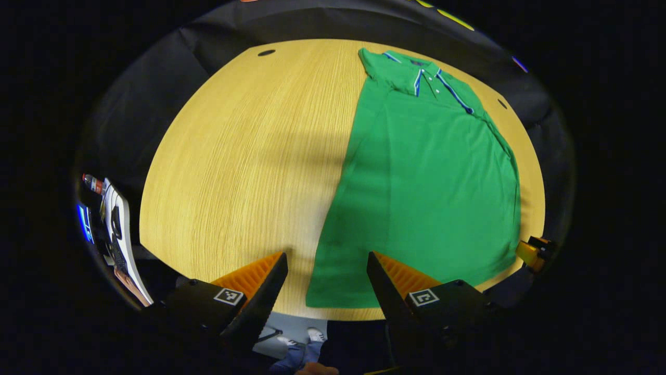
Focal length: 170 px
What is the depth value of point (335, 237)? I need it in inches. Just the number.
Answer:
6.5
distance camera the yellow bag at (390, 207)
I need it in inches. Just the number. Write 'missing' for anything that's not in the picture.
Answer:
missing
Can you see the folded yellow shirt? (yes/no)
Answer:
No.
Could you estimate how far point (345, 299) is from the camera? I need it in inches. Just the number.
Answer:
5.7
At which pixel can you see the wooden table, and how far away, in inches? Write 'missing' for anything that's not in the picture.
Answer:
(234, 156), 7.6in
